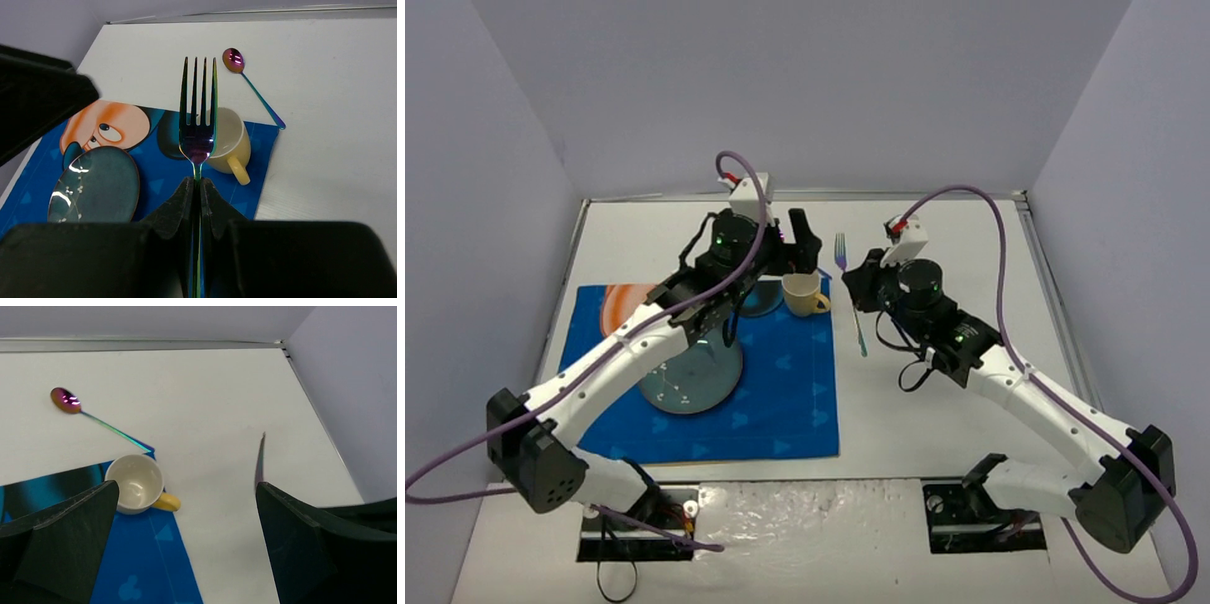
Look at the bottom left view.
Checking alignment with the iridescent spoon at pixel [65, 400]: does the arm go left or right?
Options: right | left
left
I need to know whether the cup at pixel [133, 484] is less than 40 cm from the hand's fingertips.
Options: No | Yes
Yes
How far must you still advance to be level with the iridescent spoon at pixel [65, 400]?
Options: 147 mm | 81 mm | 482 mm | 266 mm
266 mm
